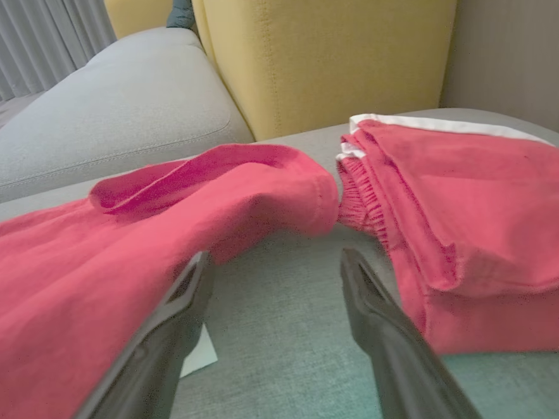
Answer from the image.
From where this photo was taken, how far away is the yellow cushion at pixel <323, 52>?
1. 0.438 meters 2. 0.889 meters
1.
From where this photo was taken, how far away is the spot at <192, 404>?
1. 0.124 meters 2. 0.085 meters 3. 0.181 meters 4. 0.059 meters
1.
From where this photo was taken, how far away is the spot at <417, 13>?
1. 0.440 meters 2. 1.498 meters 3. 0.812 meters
1.
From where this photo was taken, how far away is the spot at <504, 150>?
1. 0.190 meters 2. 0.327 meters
1.
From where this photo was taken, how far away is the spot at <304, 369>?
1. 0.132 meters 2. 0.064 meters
1.
